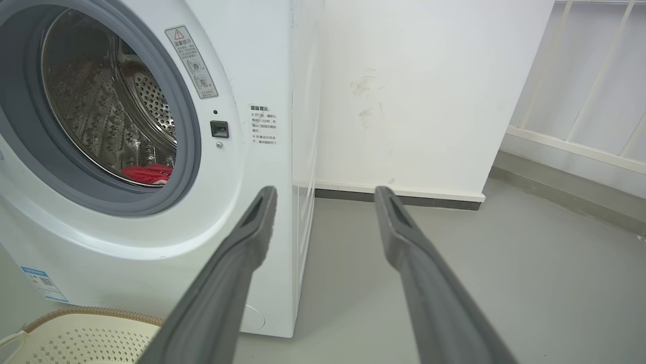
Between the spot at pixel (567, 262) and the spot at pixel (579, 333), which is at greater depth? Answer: Probably the spot at pixel (567, 262).
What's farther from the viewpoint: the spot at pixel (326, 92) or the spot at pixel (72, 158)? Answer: The spot at pixel (326, 92) is the farther one.
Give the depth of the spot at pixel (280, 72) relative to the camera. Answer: It's 27.3 centimeters away.
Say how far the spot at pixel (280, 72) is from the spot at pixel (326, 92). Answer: Somewhere around 61.3 centimeters.
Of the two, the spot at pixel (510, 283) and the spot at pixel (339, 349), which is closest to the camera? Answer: the spot at pixel (339, 349)
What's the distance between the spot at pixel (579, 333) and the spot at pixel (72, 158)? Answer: About 119.3 centimeters, straight-line.
